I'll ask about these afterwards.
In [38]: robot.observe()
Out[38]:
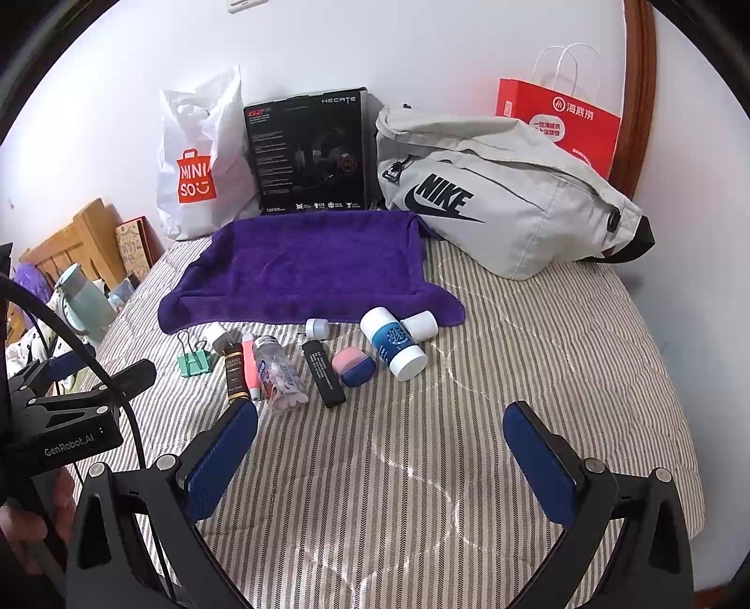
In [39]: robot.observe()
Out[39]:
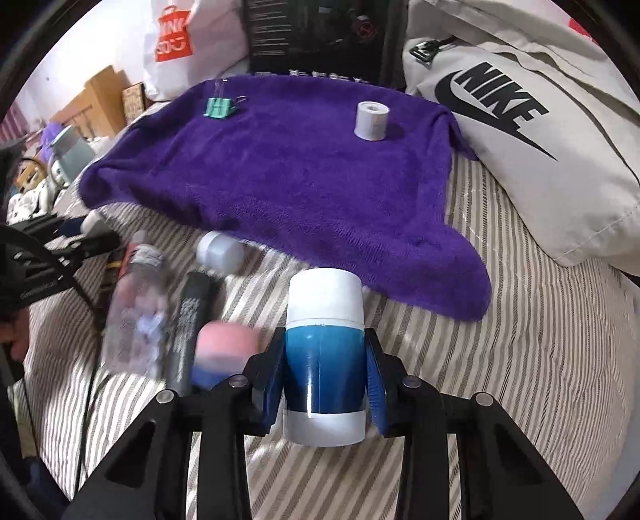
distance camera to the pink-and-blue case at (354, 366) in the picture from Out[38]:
27.1cm
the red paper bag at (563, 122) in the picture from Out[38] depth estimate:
33.0cm
